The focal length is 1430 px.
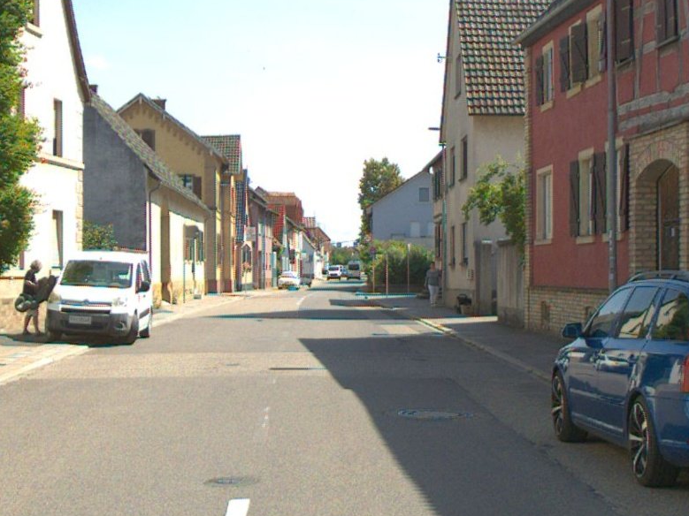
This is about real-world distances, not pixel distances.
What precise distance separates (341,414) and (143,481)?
14.3ft

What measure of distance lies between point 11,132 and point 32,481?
19851 millimetres

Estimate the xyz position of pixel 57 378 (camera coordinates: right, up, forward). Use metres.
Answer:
(-3.85, -1.55, 19.04)

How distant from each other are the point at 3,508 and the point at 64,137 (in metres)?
27.9

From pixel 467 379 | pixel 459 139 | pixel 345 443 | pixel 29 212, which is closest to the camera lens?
pixel 345 443

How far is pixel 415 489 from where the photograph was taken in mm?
9608

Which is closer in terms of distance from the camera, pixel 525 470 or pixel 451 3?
pixel 525 470

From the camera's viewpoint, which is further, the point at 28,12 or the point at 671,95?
the point at 28,12

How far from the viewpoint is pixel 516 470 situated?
1046cm

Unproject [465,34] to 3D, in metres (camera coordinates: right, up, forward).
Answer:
(3.90, 6.89, 46.25)

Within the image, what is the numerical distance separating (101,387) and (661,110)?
10.1 meters

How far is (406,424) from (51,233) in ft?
74.4

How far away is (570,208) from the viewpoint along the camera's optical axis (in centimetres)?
2875

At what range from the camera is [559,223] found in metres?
29.6

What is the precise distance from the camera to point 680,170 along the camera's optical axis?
22.2 m

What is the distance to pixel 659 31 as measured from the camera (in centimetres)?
2259

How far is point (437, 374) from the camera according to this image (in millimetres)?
19803

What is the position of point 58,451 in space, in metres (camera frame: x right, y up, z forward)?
(-2.31, -1.50, 11.45)

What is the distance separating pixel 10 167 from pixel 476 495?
22.4 metres

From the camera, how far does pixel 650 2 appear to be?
23.0m

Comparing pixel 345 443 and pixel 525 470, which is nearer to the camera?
pixel 525 470

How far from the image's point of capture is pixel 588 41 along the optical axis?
26838 mm

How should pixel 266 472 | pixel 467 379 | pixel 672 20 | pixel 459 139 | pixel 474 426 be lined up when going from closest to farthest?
pixel 266 472, pixel 474 426, pixel 467 379, pixel 672 20, pixel 459 139
